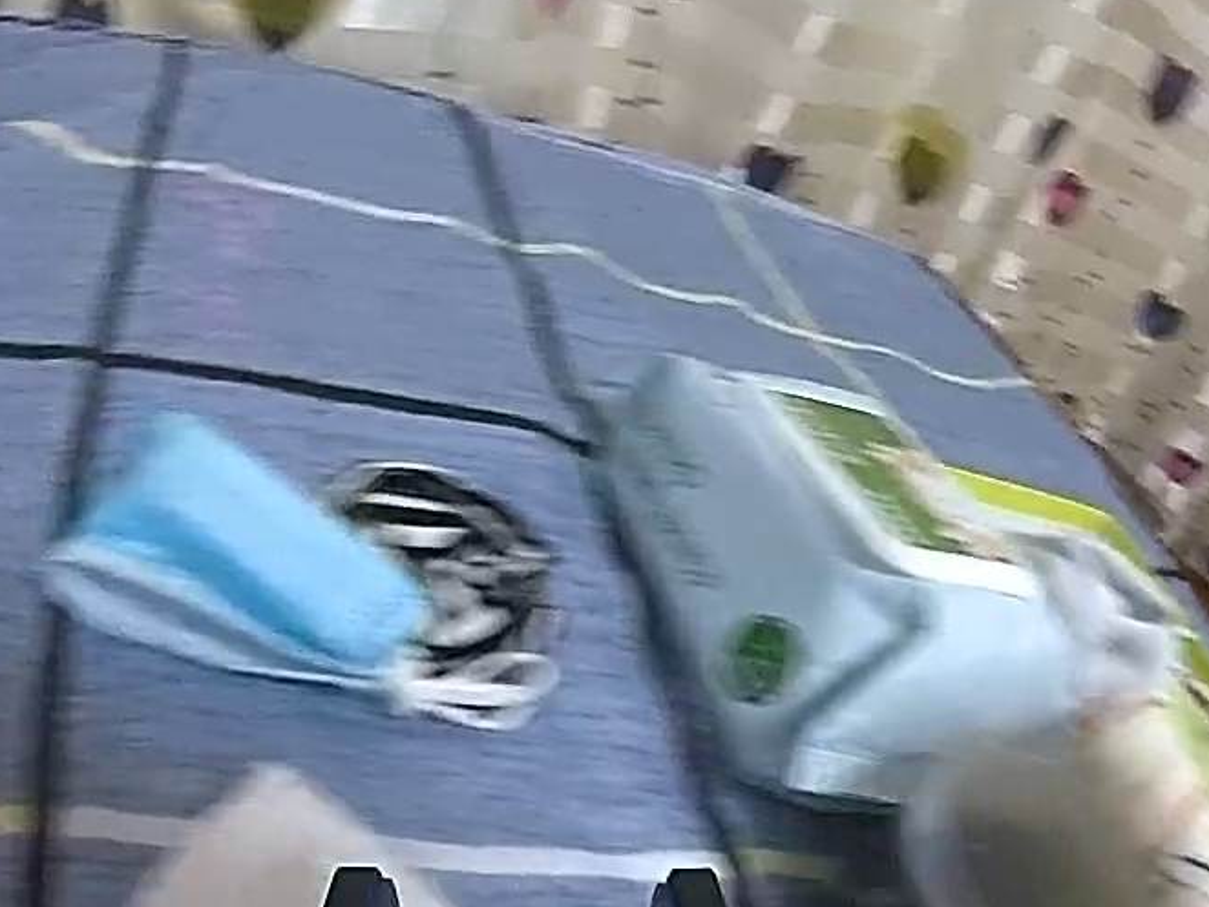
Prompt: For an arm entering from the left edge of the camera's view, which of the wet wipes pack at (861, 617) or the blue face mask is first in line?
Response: the blue face mask

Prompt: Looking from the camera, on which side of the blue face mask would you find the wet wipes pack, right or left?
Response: right

